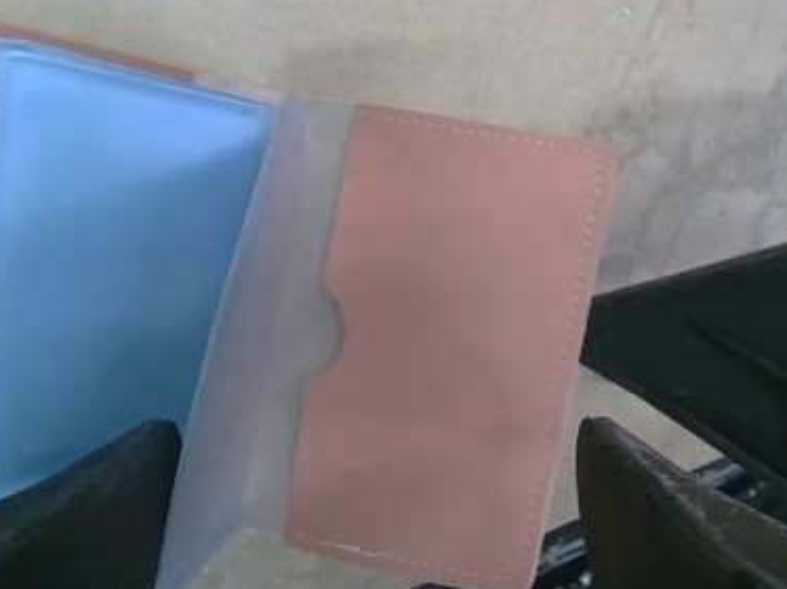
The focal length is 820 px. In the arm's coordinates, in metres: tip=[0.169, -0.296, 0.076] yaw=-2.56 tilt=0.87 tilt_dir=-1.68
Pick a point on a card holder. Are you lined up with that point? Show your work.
Card holder: at (104, 177)
Where the gripper would land if it went straight down: (281, 389)
Error right in the image ≈ -0.030 m
Error up in the image ≈ 0.046 m
Image right, in the arm's axes = (cos(yaw), sin(yaw)) = (cos(-2.56), sin(-2.56)) = (-0.836, -0.549)
Image up, in the arm's axes = (-sin(yaw), cos(yaw)) = (0.549, -0.836)
Move = error right * image right + error up * image up = -0.030 * (-0.836, -0.549) + 0.046 * (0.549, -0.836) = (0.050, -0.022) m
Goal = tip + move = (0.169, -0.296) + (0.050, -0.022) = (0.219, -0.318) m
Distance to move = sqrt(0.050^2 + (-0.022)^2) = 0.055 m
Lined up (within 0.02 m)? 0.055 >= 0.02, so no
